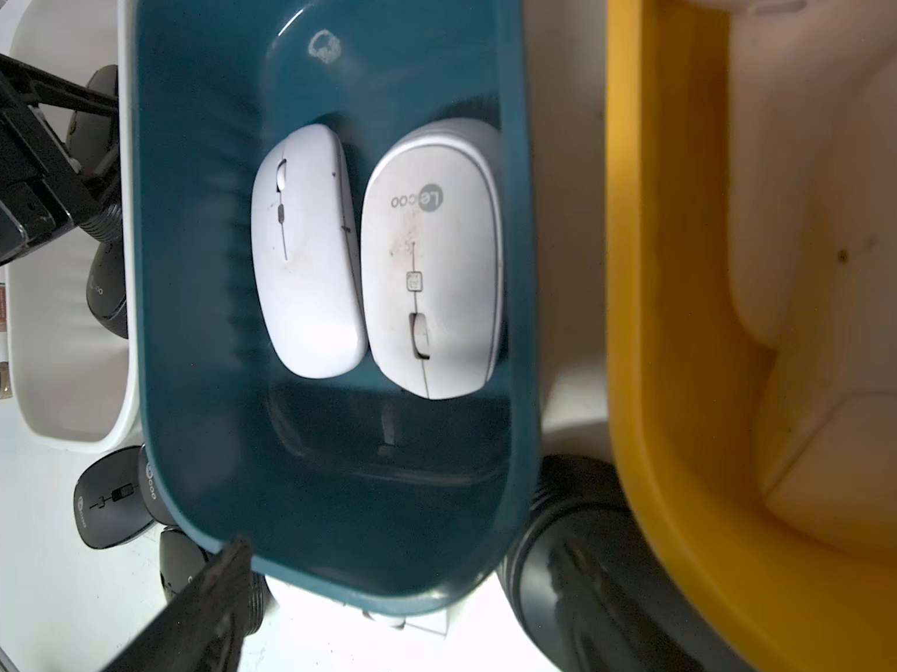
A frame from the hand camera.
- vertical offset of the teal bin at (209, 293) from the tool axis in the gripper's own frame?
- up by 0.02 m
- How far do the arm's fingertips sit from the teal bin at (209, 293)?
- ~0.15 m
